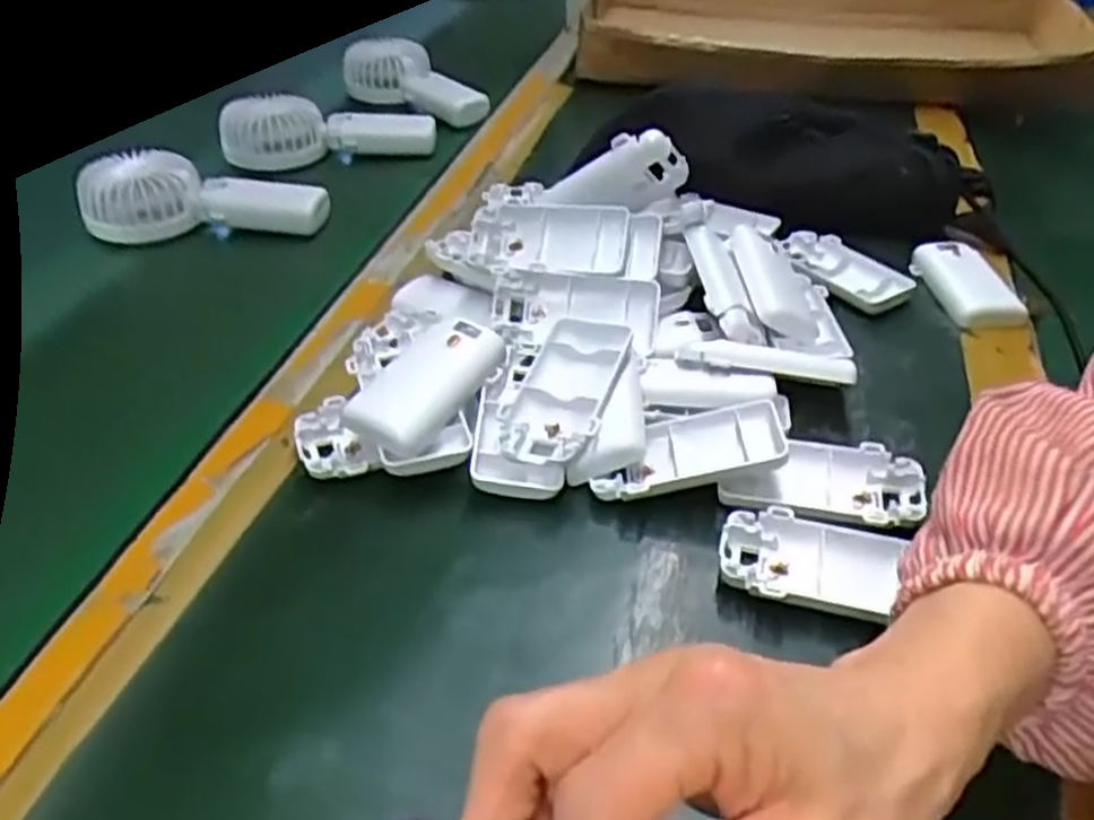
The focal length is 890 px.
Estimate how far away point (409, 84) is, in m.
0.885
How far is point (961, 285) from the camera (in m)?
0.569
